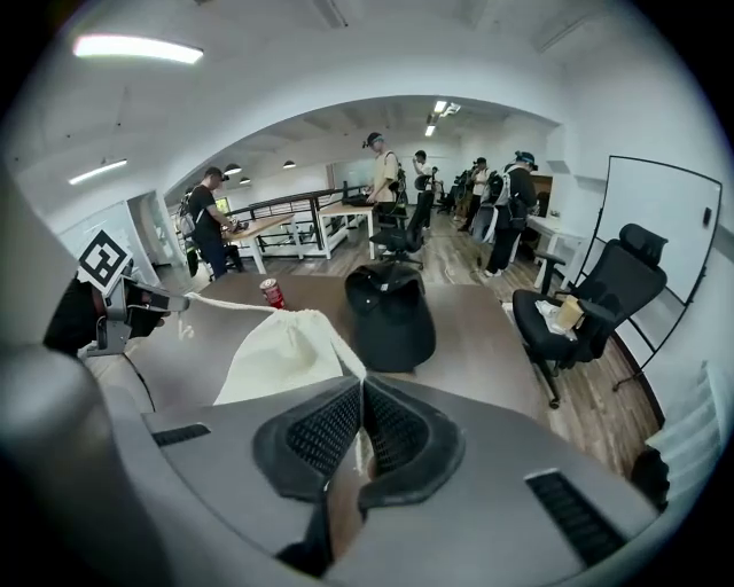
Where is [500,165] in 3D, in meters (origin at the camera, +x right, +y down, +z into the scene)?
(3.026, -2.776, 2.769)

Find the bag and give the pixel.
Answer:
[280, 355]

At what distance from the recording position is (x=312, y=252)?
2709mm

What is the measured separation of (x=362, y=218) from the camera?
455.0 centimetres

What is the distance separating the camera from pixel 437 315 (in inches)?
16.63

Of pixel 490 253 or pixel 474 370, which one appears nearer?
pixel 474 370

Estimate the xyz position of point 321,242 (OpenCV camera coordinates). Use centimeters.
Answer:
(-70.8, -76.5, 270.7)

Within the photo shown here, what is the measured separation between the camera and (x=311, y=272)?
231.5 centimetres

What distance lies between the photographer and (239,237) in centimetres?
160.5

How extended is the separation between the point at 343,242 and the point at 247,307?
2.87m

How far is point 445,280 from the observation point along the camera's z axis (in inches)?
75.36

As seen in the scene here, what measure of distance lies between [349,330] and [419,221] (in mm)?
1680

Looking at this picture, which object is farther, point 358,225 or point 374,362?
point 358,225

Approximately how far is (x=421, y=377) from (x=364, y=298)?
0.772ft

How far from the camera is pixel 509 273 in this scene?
75.87 inches

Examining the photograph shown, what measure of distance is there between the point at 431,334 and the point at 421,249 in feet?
8.80

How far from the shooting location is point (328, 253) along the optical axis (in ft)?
8.50

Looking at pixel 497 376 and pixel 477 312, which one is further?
pixel 477 312
